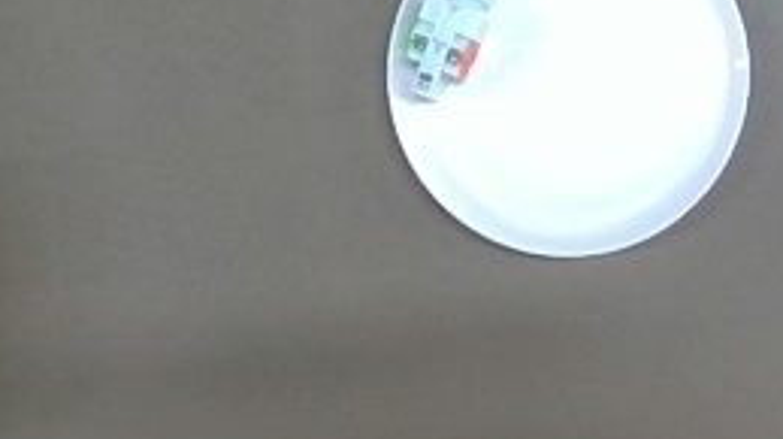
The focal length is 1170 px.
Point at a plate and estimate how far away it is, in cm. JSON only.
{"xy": [597, 113], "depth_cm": 61.1}
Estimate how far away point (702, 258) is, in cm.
61.8
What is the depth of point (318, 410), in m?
0.63
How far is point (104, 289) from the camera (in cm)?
62.9
